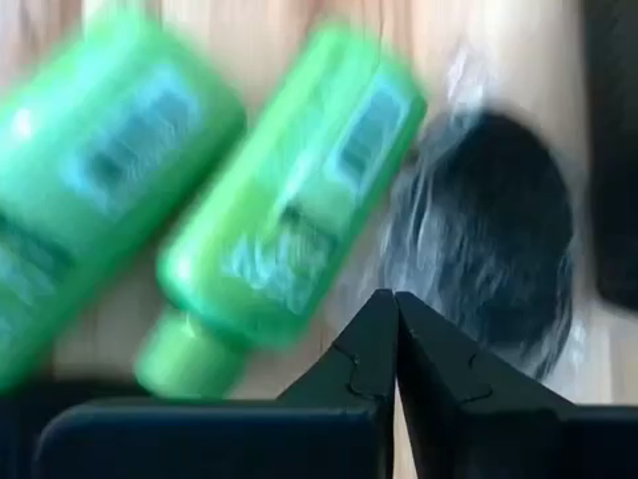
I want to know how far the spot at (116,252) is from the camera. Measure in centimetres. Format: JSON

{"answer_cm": 9.9}

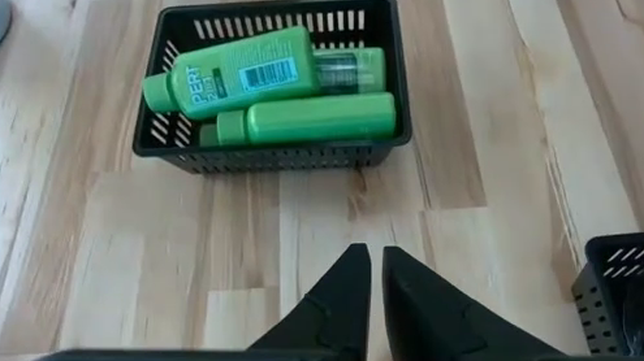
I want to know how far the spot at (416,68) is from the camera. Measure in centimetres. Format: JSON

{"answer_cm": 31.9}

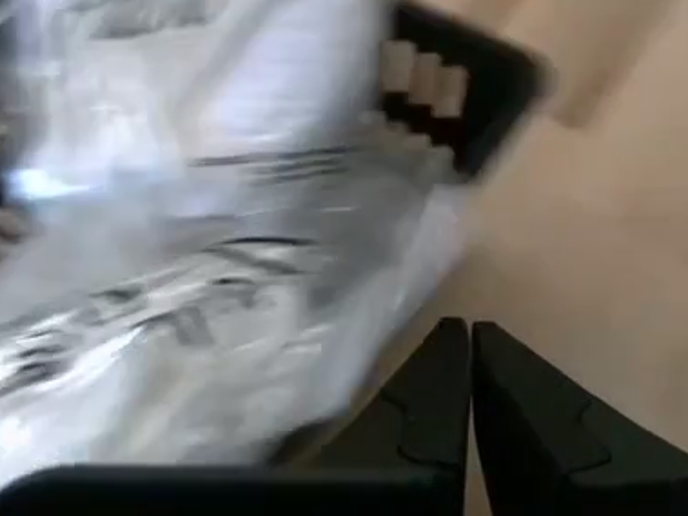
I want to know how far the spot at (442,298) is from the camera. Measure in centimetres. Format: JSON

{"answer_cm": 15.1}

